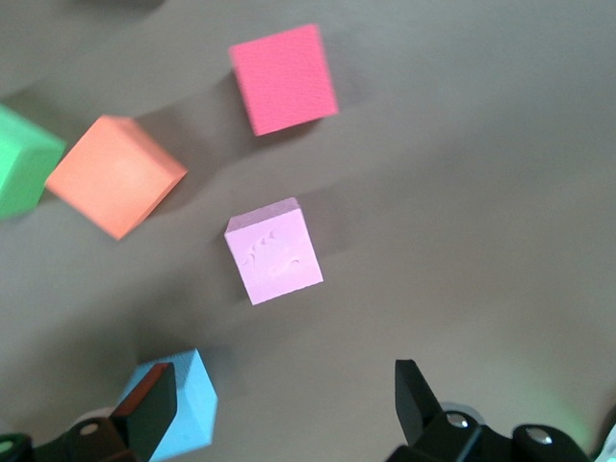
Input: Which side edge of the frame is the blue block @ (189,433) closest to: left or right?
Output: Left.
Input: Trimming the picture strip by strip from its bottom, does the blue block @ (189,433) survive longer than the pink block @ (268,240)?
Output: No.
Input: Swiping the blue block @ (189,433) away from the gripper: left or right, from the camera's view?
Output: Left.
